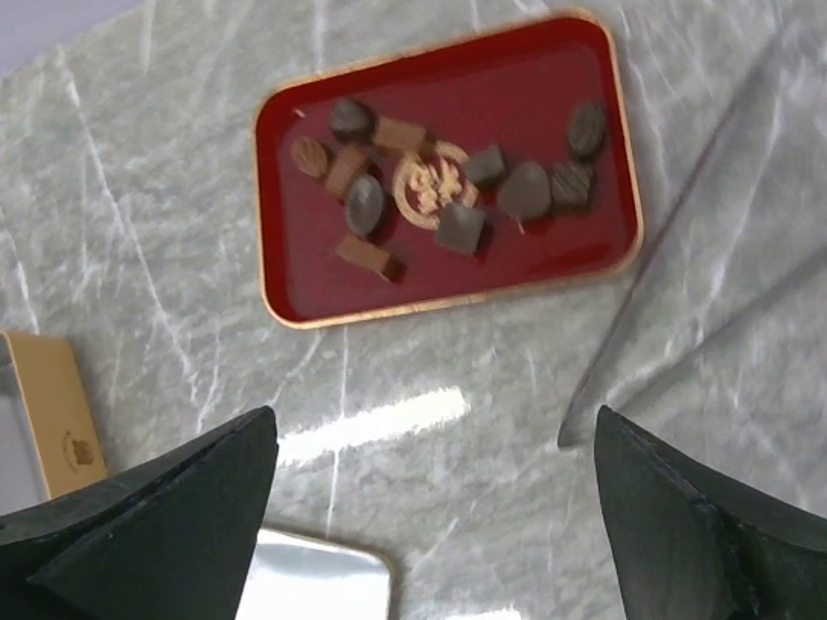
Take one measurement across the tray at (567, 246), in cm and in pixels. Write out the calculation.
Physical span ≈ 24.1 cm
Opposite edges: (258, 213), (628, 133)
Apparent span = √((628 − 258)² + (213 − 133)²) = 379 px
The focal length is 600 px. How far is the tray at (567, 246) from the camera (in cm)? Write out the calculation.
Distance = focal length × physical span ÷ apparent span = 600 × 24.1 ÷ 379 = 38.2 cm
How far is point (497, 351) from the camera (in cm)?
36.9
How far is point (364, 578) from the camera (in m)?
0.375
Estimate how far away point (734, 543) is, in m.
0.076
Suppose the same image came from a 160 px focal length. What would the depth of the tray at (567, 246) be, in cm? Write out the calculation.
Distance = focal length × physical span ÷ apparent span = 160 × 24.1 ÷ 379 = 10.2 cm
